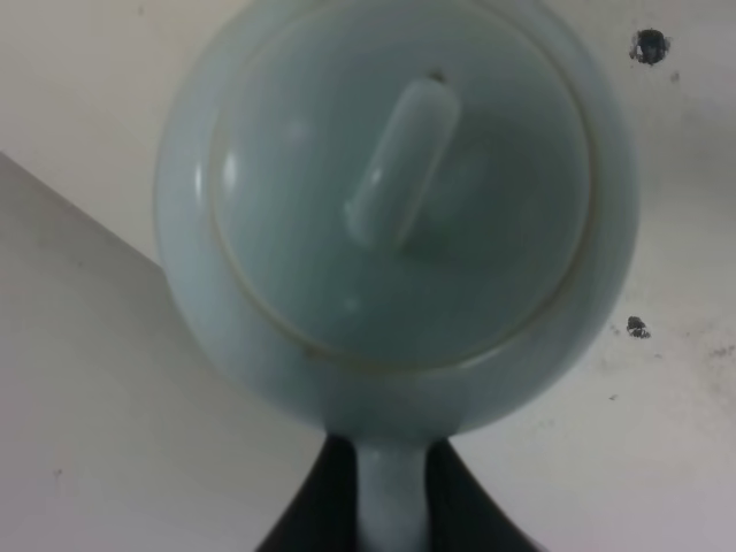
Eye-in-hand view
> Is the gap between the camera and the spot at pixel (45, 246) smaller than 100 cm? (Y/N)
Y
